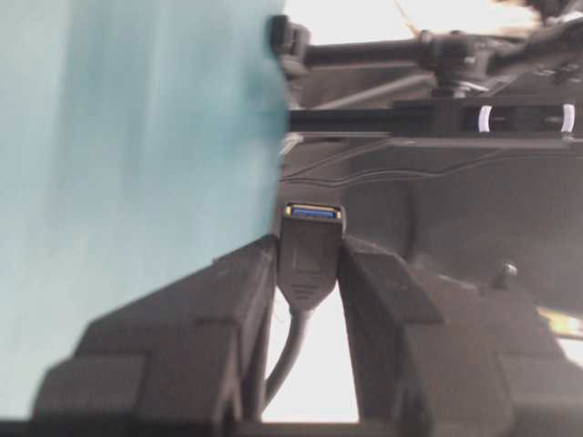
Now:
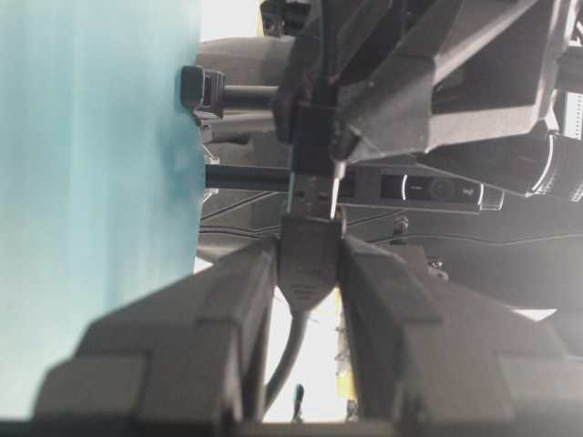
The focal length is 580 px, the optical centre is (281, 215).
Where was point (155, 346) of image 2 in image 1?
on the gripper
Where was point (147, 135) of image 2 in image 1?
[231, 63]
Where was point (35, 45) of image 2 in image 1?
out of view
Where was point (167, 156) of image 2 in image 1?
[251, 93]
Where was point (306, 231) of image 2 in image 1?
moved
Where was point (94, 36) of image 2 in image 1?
out of view
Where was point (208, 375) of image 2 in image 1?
on the gripper
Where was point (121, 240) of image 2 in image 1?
[200, 154]
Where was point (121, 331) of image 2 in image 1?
on the gripper
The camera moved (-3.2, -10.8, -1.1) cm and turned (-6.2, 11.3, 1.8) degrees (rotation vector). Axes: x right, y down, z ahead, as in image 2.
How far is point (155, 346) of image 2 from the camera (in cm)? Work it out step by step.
Match in image 1: it moves with the camera, so can't triangulate
Depth ~ 7.7 cm
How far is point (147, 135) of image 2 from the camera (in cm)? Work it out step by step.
Match in image 1: (231, 63)
Lens distortion: small
Without the rotation = (231, 63) rotated by (6.2, -11.3, -1.8) degrees = (102, -10)
Shift in y = -10 - 135 = -145 px
Pixels from centre = -10 - 215 = -225 px
Depth = (focal length * move down - pixels from centre * move ahead) / shift = (580 * (-10.8) - (-225) * (-1.1)) / (-145) = (-6264 - 247.5) / (-145) = -6511.5 / (-145) = 44.9 cm
